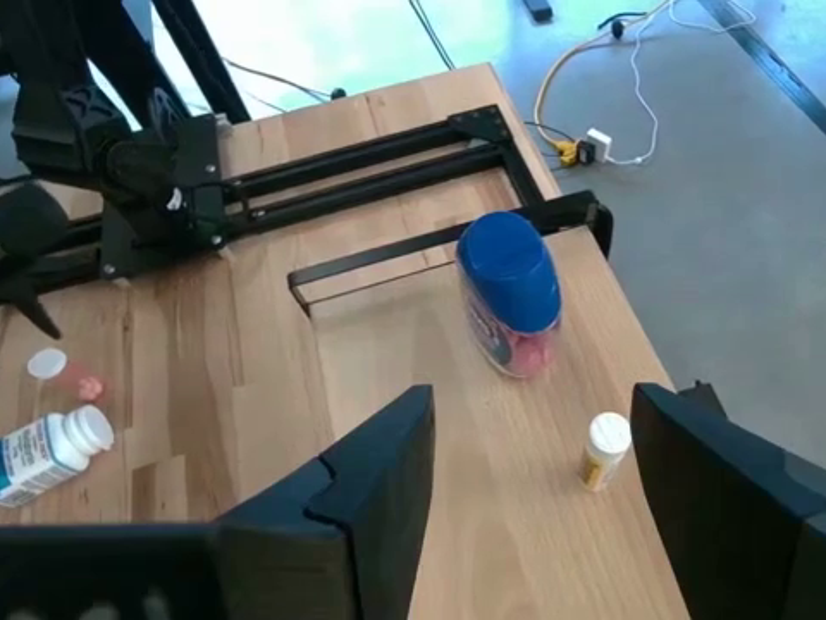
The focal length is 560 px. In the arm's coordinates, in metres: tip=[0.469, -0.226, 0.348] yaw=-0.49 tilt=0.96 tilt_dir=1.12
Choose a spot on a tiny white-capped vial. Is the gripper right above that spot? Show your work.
Tiny white-capped vial: at (610, 429)
Going straight down, the gripper lands at: (531, 576)
Error right in the image ≈ 0.034 m
Error up in the image ≈ 0.045 m
Image right, in the arm's axes = (cos(yaw), sin(yaw)) = (cos(-0.49), sin(-0.49)) = (0.882, -0.471)
Image up, in the arm's axes = (-sin(yaw), cos(yaw)) = (0.471, 0.882)
Move = error right × image right + error up × image up = 0.034 × (0.882, -0.471) + 0.045 × (0.471, 0.882) = (0.051, 0.024) m
Goal = tip + move = (0.469, -0.226) + (0.051, 0.024) = (0.520, -0.202) m
Distance to move = √(0.051² + 0.024²) = 0.056 m
Lined up (within 0.02 m)? 0.056 ≥ 0.02, so no
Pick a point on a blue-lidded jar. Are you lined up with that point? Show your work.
Blue-lidded jar: at (503, 257)
Going straight down, the gripper lands at: (531, 576)
Error right in the image ≈ -0.010 m
Error up in the image ≈ 0.124 m
Image right, in the arm's axes = (cos(yaw), sin(yaw)) = (cos(-0.49), sin(-0.49)) = (0.882, -0.471)
Image up, in the arm's axes = (-sin(yaw), cos(yaw)) = (0.471, 0.882)
Move = error right × image right + error up × image up = -0.010 × (0.882, -0.471) + 0.124 × (0.471, 0.882) = (0.050, 0.114) m
Goal = tip + move = (0.469, -0.226) + (0.050, 0.114) = (0.519, -0.112) m
Distance to move = √(0.050² + 0.114²) = 0.124 m
Lined up (within 0.02 m)? 0.124 ≥ 0.02, so no
